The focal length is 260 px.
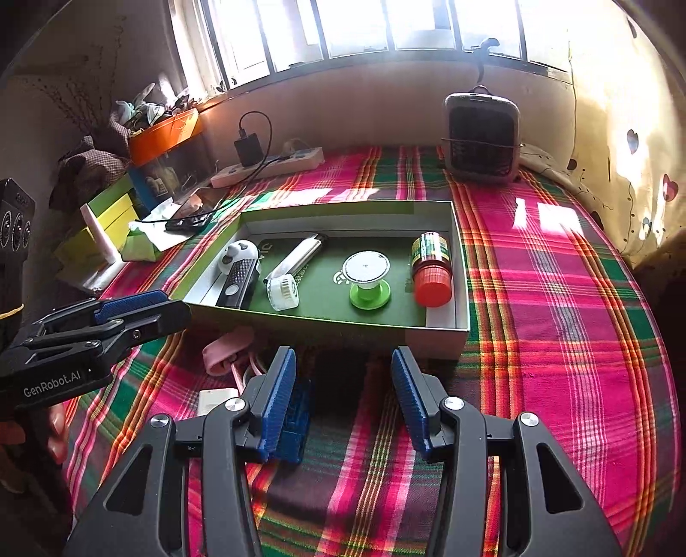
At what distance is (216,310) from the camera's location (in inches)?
7.31

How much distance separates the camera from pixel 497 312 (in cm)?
17.8

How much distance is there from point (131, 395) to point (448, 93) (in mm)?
678

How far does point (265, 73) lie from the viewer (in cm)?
46.6

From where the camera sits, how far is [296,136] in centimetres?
54.8

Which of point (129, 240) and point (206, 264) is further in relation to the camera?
point (129, 240)

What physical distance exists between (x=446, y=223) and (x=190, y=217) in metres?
0.372

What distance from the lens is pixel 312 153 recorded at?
18.49 inches

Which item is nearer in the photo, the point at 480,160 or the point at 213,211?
the point at 480,160

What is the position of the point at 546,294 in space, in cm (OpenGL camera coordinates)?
(17.6, -0.6, -17.7)

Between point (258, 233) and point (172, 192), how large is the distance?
0.453 metres

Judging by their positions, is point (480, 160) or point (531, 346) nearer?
point (531, 346)

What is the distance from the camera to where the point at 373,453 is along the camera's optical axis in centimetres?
12.9

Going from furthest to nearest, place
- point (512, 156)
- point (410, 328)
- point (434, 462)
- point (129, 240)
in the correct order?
1. point (129, 240)
2. point (512, 156)
3. point (410, 328)
4. point (434, 462)

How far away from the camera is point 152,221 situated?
33.6cm

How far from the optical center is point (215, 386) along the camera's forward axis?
176 millimetres

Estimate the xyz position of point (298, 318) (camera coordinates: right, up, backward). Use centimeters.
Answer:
(-2.7, -1.9, -16.2)

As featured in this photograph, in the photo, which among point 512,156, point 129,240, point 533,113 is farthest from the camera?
point 533,113

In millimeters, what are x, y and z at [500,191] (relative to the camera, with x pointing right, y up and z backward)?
(227, 136, -309)

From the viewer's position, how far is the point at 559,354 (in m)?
0.138

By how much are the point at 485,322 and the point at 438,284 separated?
0.164ft

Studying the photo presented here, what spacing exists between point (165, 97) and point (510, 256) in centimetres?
83.2

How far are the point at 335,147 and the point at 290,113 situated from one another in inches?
5.44
